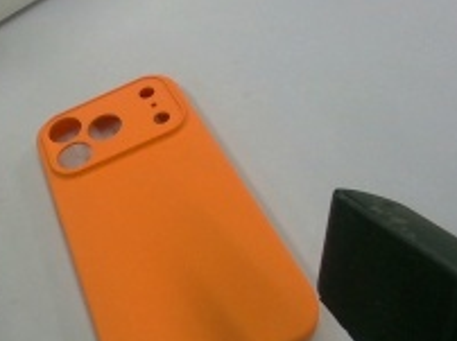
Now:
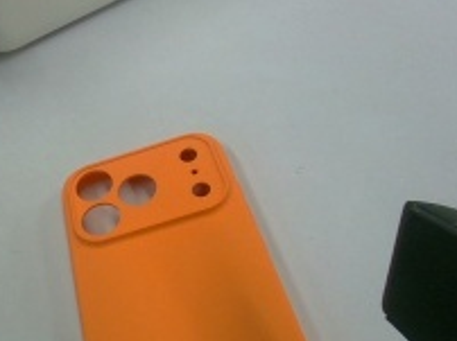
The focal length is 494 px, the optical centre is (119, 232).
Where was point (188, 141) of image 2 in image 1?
[146, 81]
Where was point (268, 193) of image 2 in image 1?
[221, 117]
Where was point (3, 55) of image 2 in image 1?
out of view
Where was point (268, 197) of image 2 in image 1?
[222, 121]
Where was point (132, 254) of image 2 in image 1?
[106, 178]
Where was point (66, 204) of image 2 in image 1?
[41, 148]
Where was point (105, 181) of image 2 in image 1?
[74, 127]
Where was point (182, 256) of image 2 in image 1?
[150, 173]
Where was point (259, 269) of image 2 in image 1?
[220, 172]
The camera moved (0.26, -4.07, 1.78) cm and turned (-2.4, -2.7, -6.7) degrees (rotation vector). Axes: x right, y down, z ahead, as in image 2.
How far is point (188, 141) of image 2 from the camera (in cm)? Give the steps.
Match in image 1: (146, 81)
Lens distortion: small
With the camera's turn undone = (146, 81) rotated by (2.4, 2.7, 6.7) degrees = (189, 63)
Disparity in y = 63 − 141 = -78 px
Pixels from centre = 63 − 232 = -169 px
Depth = (focal length × move down − pixels from centre × move ahead) / disparity = (494 × (-4.07) − (-169) × 1.78) / (-78) = (-2010.58 − (-300.82)) / (-78) = -1709.76 / (-78) = 21.9 cm
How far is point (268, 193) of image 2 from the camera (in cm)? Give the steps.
Match in image 1: (221, 117)
Lens distortion: small
With the camera's turn undone = (221, 117) rotated by (2.4, 2.7, 6.7) degrees = (261, 108)
Disparity in y = 108 − 193 = -85 px
Pixels from centre = 108 − 232 = -124 px
Depth = (focal length × move down − pixels from centre × move ahead) / disparity = (494 × (-4.07) − (-124) × 1.78) / (-85) = (-2010.58 − (-220.72)) / (-85) = -1789.86 / (-85) = 21.1 cm
